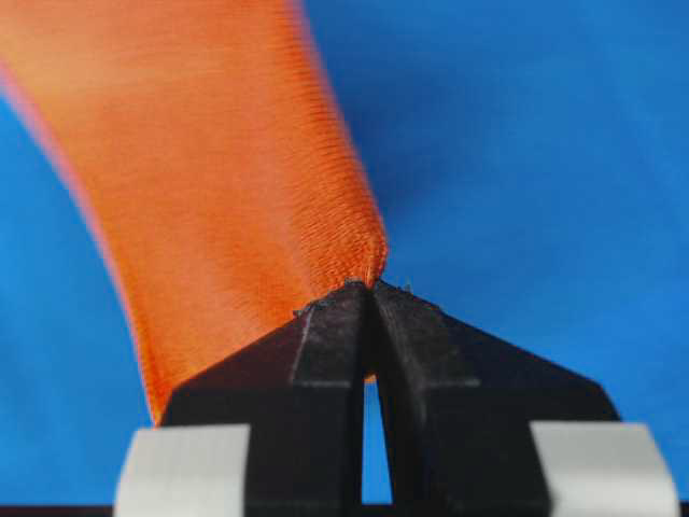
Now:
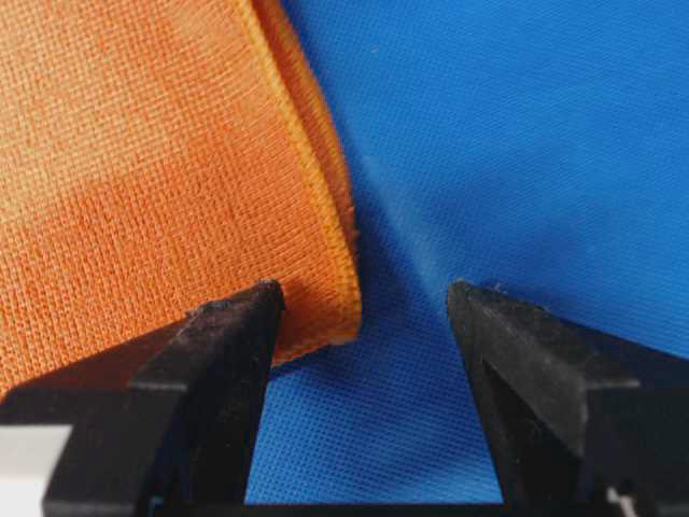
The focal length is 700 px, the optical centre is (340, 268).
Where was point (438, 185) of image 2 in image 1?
out of view
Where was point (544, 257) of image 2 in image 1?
out of view
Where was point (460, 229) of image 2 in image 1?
out of view
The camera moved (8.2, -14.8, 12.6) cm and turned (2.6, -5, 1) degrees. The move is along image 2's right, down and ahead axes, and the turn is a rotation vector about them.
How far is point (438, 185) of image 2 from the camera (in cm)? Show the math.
In image 1: out of view, so can't triangulate
Depth ≈ 18.7 cm
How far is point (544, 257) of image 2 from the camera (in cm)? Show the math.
In image 1: out of view, so can't triangulate
Depth ≈ 18.3 cm
